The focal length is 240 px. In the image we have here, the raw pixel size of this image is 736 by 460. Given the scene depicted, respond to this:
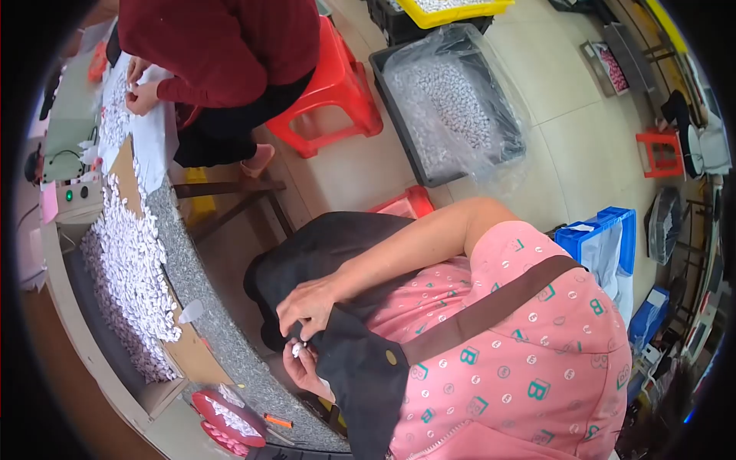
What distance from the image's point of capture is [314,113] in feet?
3.056

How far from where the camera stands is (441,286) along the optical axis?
0.954 ft

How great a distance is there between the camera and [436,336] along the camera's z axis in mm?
171

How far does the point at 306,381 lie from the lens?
0.317m

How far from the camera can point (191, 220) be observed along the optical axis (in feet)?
3.113

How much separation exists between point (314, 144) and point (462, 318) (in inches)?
34.17

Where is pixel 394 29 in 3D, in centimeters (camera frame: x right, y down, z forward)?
(5.9, -75.5, 66.1)

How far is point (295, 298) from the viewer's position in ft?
1.014

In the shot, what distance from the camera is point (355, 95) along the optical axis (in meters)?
0.636

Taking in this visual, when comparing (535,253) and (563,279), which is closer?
(563,279)

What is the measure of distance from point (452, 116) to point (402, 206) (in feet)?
2.087

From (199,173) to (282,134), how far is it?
725mm

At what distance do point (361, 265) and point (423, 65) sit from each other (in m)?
0.893

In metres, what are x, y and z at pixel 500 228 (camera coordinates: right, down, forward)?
(0.125, 0.001, 0.221)

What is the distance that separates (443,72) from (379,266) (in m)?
0.912

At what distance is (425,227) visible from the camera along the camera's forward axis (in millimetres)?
293

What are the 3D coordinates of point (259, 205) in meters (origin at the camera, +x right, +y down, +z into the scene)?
(-0.563, -0.104, 1.010)

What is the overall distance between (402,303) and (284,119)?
571 mm

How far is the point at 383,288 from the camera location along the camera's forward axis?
1.016 ft
